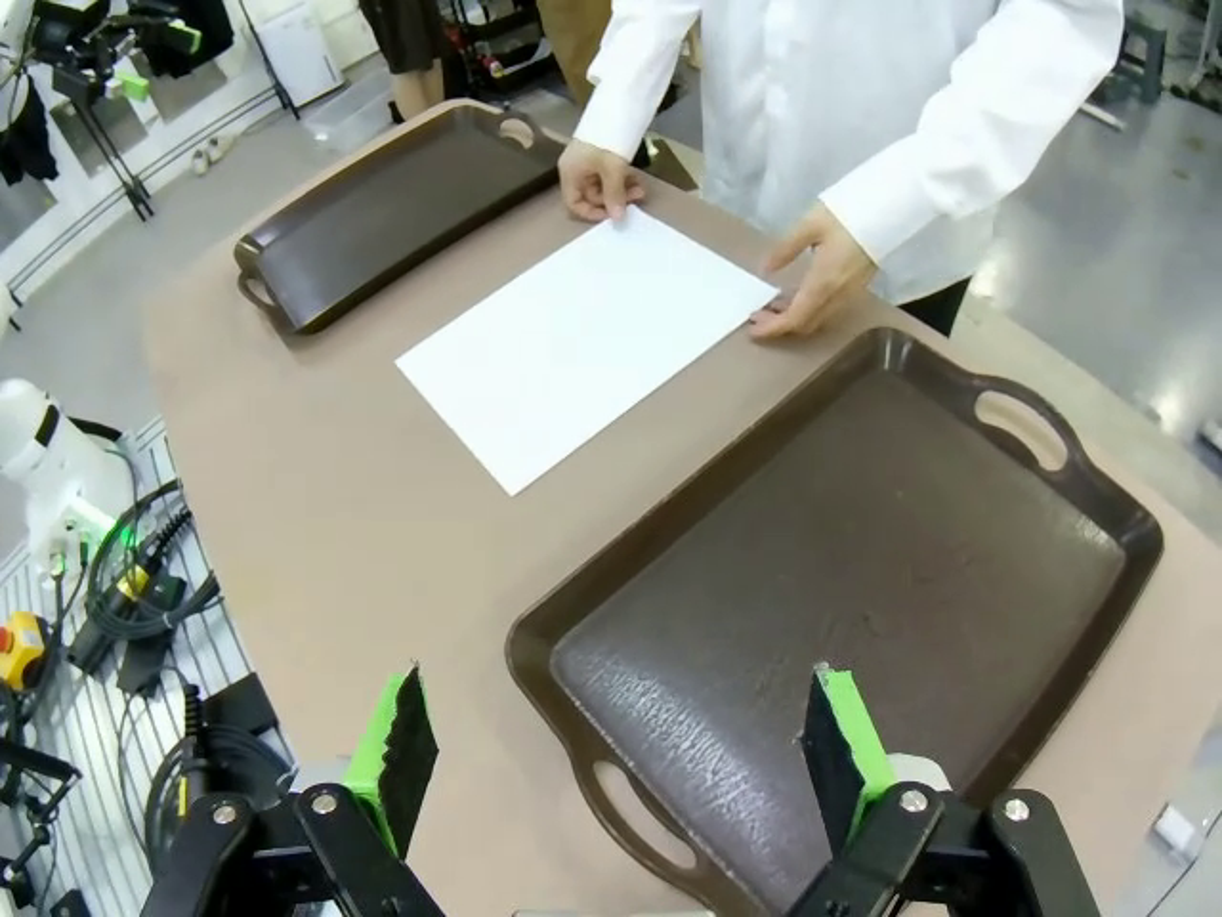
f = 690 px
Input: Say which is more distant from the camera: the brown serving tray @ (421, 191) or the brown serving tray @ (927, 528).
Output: The brown serving tray @ (421, 191) is further away.
